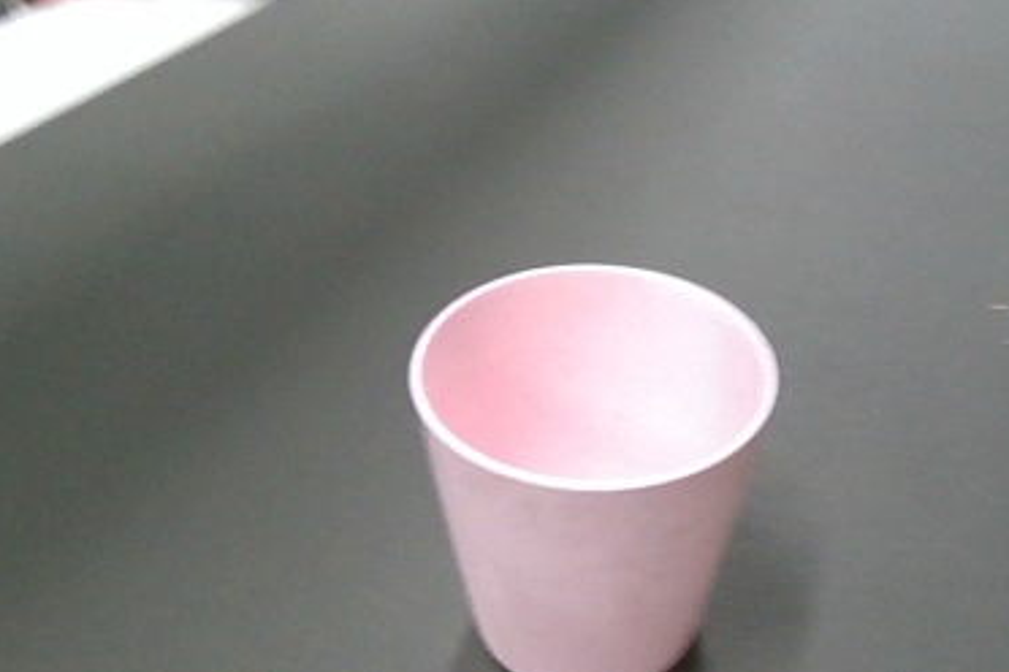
| required jaw opening for the pink cup | 6.7 centimetres |
| the pink cup actual length | 9.8 centimetres |
| measured depth of the pink cup | 26.1 centimetres |
